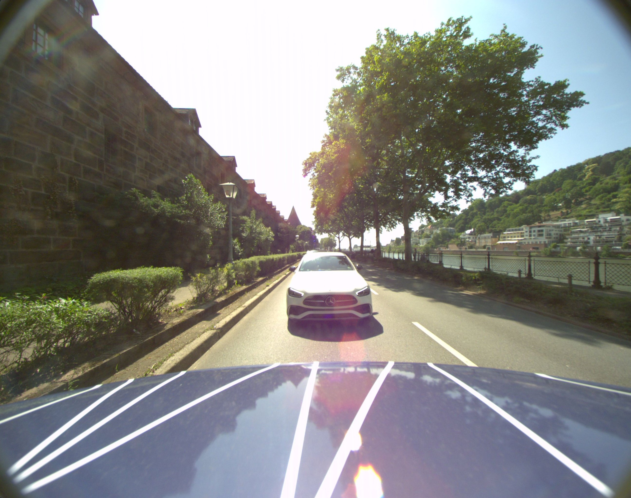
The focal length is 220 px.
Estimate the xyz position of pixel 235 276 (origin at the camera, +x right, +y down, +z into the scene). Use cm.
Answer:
(-256, 79, 701)

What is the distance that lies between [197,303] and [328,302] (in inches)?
130

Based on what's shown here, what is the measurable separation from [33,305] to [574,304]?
12321 millimetres

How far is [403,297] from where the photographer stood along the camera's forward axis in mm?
7663

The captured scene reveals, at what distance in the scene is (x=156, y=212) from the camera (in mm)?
8245

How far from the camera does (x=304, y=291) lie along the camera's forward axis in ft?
14.8

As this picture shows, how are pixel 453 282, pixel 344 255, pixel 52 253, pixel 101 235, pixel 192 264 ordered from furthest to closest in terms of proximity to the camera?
1. pixel 344 255
2. pixel 192 264
3. pixel 453 282
4. pixel 101 235
5. pixel 52 253

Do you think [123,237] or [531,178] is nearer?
[123,237]

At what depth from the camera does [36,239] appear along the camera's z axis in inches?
242

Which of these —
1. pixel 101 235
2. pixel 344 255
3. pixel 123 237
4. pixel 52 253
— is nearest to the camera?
pixel 52 253

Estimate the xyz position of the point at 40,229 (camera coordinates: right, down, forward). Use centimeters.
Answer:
(-779, -62, 625)

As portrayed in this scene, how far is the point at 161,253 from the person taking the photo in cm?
875

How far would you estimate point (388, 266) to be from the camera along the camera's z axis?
1878 cm

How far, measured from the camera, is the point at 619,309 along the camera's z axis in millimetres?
4337

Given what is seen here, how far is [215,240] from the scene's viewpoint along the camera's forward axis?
17.3m

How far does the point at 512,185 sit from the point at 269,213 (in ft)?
101

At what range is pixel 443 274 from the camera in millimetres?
10508

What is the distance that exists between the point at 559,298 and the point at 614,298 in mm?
3832

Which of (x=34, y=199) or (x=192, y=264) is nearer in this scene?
(x=34, y=199)

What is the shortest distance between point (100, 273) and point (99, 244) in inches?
47.4

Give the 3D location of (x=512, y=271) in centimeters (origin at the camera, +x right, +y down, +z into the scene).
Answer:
(1005, 105, 1137)

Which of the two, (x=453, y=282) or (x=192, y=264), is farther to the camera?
(x=192, y=264)

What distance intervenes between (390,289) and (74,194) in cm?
1144
